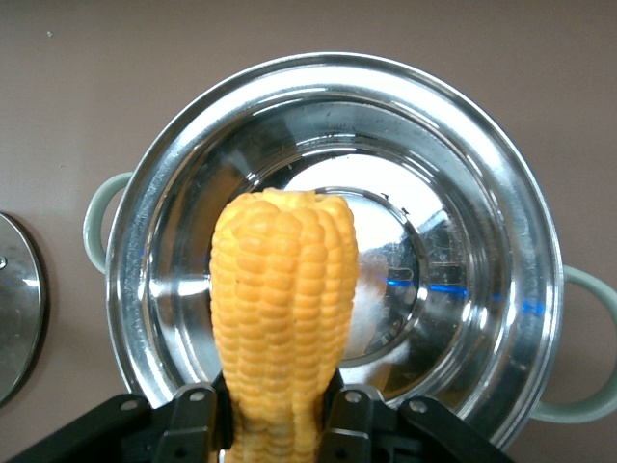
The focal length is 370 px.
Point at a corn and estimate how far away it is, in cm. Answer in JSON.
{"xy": [283, 264], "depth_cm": 9.9}
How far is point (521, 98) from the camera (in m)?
0.302
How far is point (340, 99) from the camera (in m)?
0.211
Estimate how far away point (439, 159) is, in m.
0.218
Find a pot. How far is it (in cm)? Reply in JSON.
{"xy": [459, 301], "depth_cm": 25.5}
